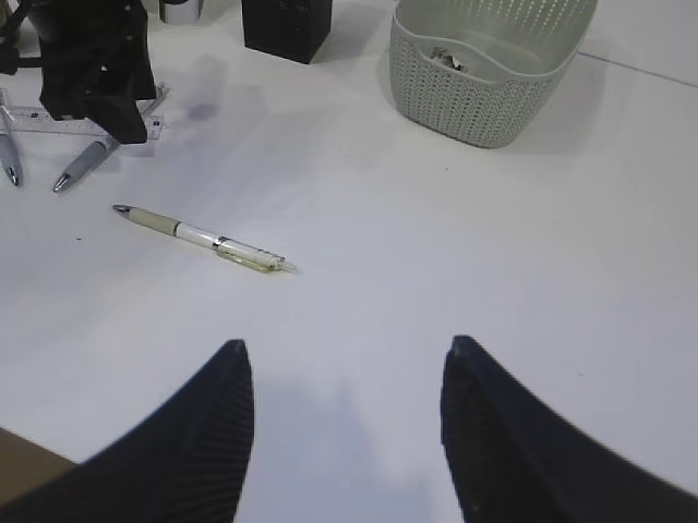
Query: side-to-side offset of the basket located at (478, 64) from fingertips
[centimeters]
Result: right: 11.5
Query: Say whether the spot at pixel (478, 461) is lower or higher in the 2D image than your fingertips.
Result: lower
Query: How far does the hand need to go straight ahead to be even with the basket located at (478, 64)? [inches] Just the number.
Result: 14.0
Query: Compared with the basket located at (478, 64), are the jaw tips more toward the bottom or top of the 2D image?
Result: bottom
